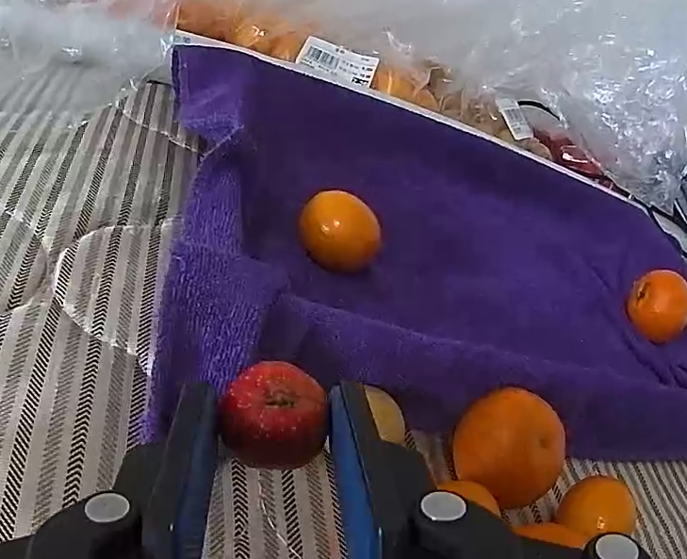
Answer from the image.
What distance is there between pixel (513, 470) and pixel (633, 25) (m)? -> around 0.439 m
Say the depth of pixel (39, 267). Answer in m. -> around 0.187 m
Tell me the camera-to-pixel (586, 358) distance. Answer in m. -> around 0.278 m
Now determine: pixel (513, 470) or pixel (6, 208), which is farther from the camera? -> pixel (6, 208)
